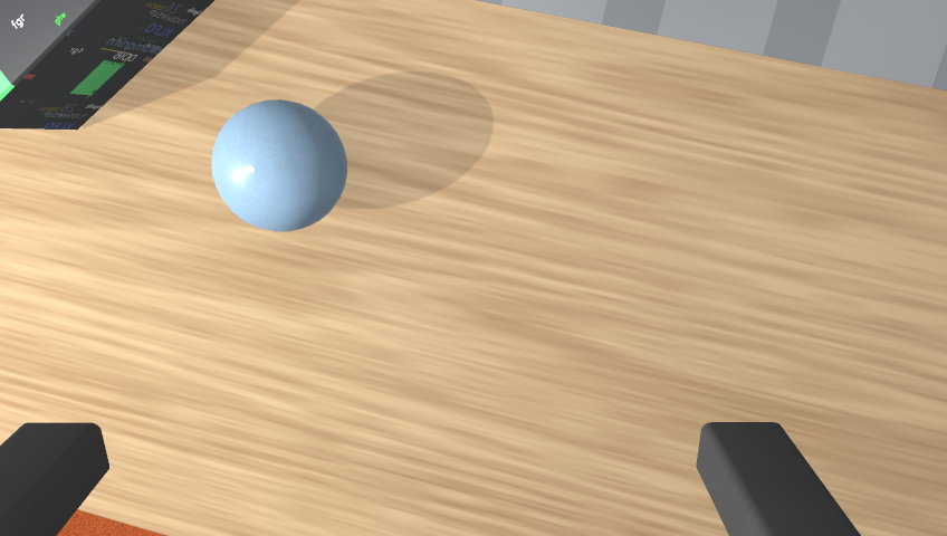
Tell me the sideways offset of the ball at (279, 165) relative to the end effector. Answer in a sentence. For the fingers to line up with the ball at (279, 165), the hand should shift 0.048 metres left.
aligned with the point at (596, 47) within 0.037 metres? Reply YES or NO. NO
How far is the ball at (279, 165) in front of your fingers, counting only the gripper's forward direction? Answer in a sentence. Looking down the gripper's axis, the fingertips are behind the ball at (279, 165) by 0.123 metres.
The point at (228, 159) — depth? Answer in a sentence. In camera coordinates, the point at (228, 159) has a depth of 0.205 metres.
